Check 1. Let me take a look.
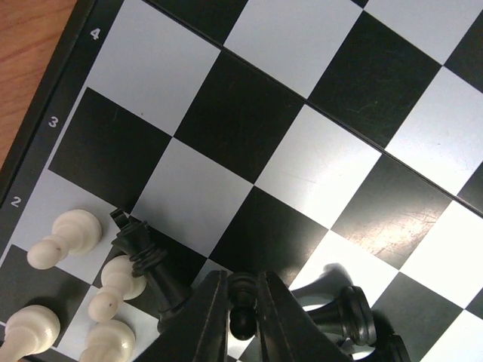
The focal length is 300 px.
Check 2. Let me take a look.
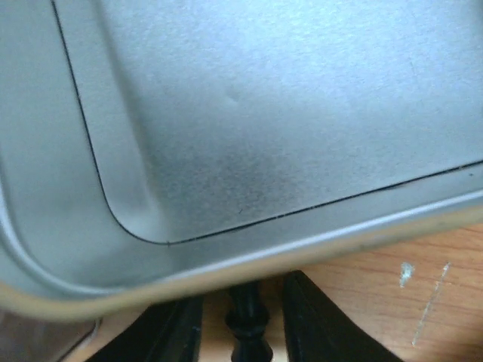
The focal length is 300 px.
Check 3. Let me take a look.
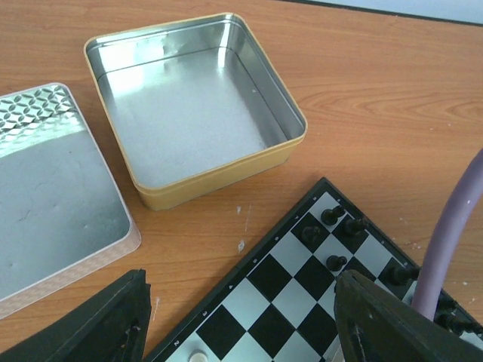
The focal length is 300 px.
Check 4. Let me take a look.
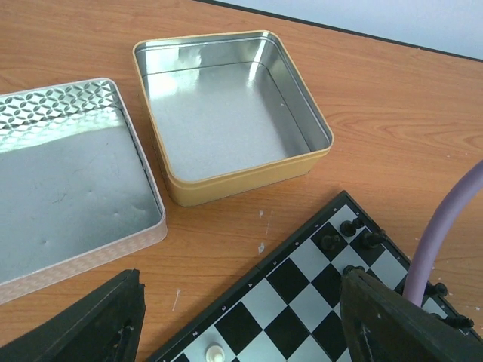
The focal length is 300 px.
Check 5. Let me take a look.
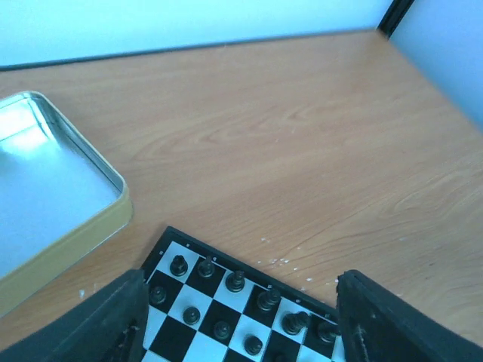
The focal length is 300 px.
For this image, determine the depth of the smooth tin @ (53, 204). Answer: 0.32m
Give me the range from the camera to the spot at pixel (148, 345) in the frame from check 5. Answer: 0.26m
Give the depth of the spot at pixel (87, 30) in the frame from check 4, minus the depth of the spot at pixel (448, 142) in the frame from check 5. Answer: -0.11m
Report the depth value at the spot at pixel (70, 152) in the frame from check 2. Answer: 0.10m
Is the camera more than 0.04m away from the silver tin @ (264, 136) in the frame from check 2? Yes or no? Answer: yes
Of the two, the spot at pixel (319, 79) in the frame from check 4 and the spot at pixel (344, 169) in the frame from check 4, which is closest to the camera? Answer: the spot at pixel (344, 169) in the frame from check 4
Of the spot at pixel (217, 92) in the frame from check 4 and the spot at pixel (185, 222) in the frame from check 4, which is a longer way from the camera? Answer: the spot at pixel (217, 92) in the frame from check 4
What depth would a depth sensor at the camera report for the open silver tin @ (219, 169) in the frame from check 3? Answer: 0.27m
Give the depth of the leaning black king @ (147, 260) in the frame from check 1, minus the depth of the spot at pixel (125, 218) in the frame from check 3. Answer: -0.19m
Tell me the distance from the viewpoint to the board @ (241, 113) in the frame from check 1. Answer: 0.10m
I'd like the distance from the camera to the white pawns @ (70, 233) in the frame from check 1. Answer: 0.09m
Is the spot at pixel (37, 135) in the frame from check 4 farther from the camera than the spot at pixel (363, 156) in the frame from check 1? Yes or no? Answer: yes
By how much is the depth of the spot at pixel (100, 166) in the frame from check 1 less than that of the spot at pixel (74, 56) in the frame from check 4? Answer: 0.27m
